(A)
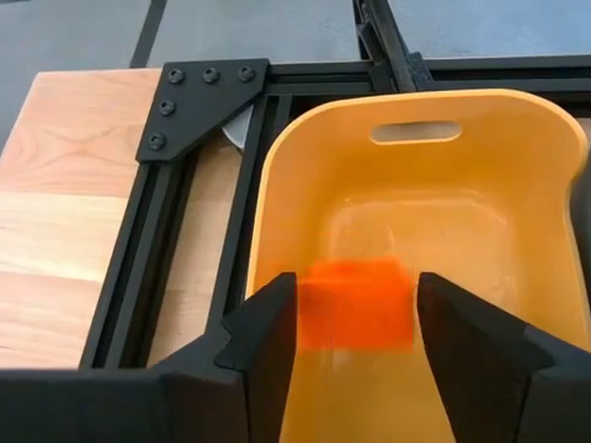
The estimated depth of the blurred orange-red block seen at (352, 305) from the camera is 114 mm.
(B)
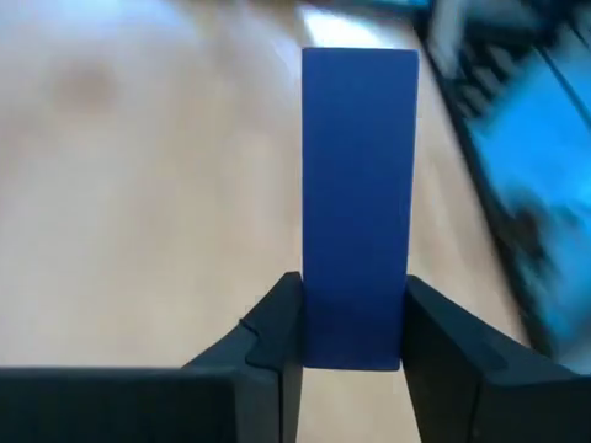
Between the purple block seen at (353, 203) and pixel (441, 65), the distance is 655 mm.
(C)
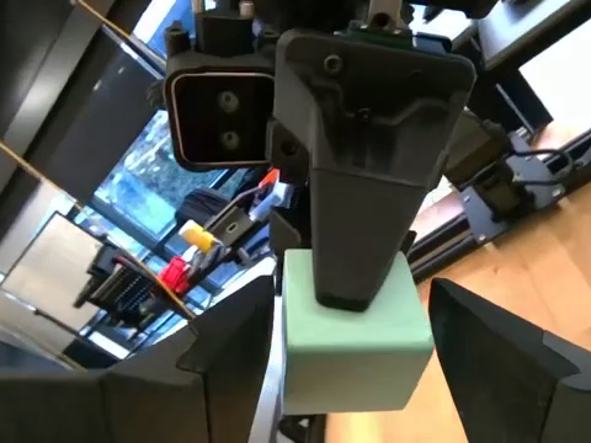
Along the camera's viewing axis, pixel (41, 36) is 3196 mm out.
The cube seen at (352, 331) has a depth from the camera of 94 mm.
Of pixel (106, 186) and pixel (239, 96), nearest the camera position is pixel (239, 96).
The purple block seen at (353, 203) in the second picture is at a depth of 92 mm.
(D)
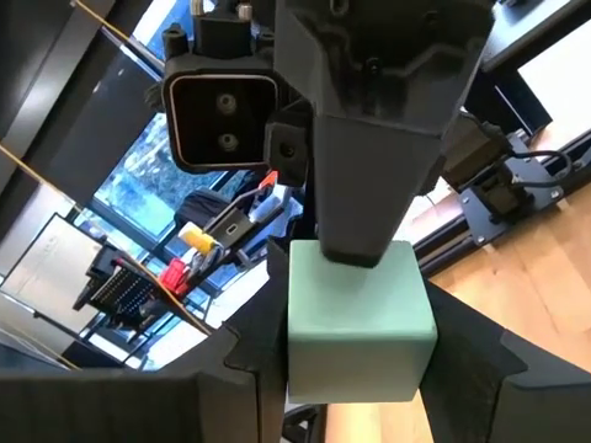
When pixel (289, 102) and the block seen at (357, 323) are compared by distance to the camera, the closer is the block seen at (357, 323).
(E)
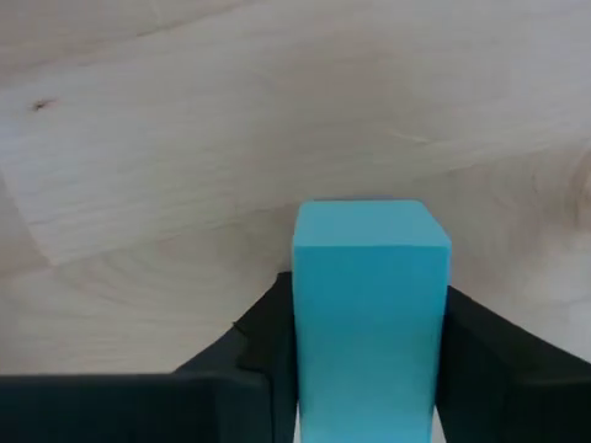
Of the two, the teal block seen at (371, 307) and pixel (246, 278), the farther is pixel (246, 278).
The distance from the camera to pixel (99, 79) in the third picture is 3399 mm.
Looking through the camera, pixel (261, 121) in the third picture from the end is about 176 mm away.
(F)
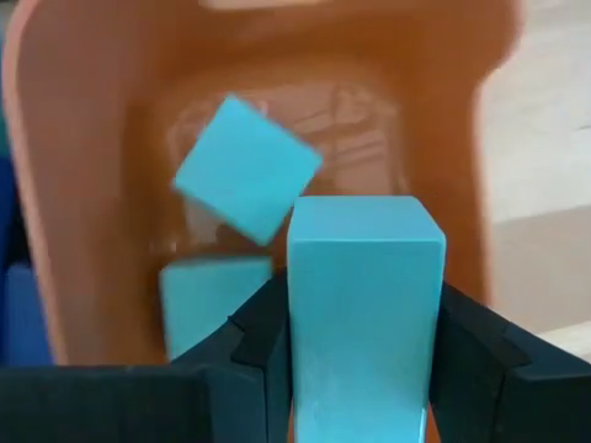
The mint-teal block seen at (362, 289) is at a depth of 76 mm.
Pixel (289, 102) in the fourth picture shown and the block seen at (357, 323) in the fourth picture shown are 123 mm apart.
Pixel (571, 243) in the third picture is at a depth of 447 mm.
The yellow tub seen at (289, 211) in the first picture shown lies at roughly 159 mm from the camera.
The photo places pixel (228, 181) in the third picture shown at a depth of 3758 mm.
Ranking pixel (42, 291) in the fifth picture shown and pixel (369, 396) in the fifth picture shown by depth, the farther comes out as pixel (42, 291) in the fifth picture shown.
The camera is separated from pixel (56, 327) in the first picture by 194 mm.
